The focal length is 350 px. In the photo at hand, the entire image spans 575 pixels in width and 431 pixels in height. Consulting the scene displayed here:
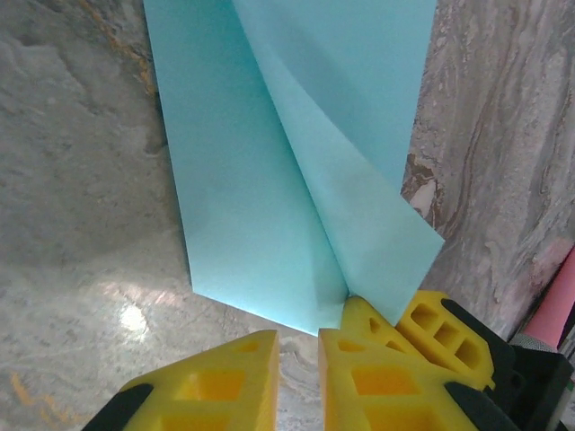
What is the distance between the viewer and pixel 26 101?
0.230ft

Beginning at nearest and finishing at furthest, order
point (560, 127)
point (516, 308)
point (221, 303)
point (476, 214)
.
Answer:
1. point (221, 303)
2. point (476, 214)
3. point (560, 127)
4. point (516, 308)

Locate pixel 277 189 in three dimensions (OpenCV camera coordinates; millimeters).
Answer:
(-5, -9, 117)

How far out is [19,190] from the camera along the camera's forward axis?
75 mm

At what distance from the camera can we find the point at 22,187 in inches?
2.96

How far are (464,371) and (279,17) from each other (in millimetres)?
147

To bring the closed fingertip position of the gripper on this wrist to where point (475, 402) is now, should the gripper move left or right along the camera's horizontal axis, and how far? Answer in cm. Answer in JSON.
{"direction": "right", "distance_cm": 2.8}

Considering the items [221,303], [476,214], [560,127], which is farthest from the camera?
[560,127]

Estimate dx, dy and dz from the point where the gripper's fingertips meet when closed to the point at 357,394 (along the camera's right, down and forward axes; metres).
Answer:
(0.010, -0.005, -0.033)

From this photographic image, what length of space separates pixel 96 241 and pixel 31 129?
0.098 ft

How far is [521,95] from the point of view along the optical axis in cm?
19.5

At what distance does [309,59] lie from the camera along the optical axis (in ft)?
0.343

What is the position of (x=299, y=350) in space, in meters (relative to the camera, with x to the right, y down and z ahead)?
(0.004, 0.063, 0.165)

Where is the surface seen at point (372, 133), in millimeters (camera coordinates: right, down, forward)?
(30, -31, 133)

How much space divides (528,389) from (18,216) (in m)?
0.196

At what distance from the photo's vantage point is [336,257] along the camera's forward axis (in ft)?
0.479

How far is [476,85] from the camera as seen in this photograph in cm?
16.4

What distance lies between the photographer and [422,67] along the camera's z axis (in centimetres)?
13.5

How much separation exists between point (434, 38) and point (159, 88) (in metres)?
0.106

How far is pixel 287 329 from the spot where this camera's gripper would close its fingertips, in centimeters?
6.2

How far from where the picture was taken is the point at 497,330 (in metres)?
0.379

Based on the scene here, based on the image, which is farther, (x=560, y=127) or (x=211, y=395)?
(x=560, y=127)

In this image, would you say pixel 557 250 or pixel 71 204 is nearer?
pixel 71 204

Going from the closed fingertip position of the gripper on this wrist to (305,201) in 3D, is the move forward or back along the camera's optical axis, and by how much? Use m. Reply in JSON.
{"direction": "forward", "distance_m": 0.034}

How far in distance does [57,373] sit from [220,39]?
0.100m

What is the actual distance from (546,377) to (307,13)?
0.175 metres

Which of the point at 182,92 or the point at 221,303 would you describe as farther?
the point at 221,303
